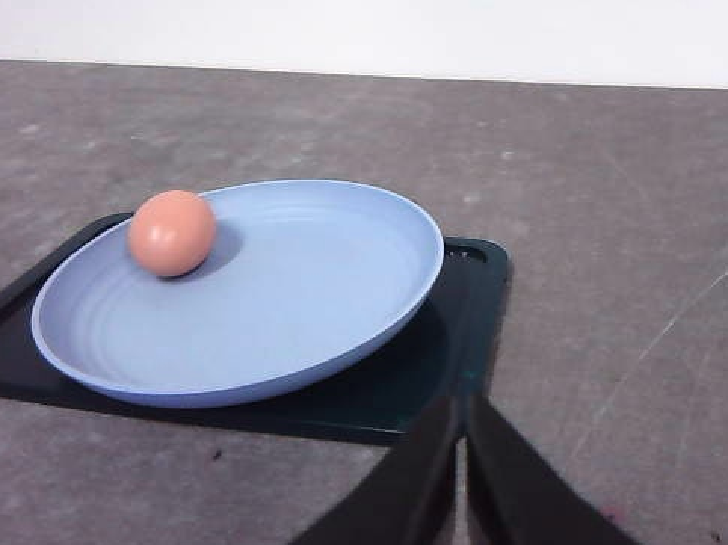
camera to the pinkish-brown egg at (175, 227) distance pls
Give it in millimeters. About 367 mm
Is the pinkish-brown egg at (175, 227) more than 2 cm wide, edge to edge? Yes
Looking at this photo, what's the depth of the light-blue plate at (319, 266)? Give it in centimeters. About 38.9 cm
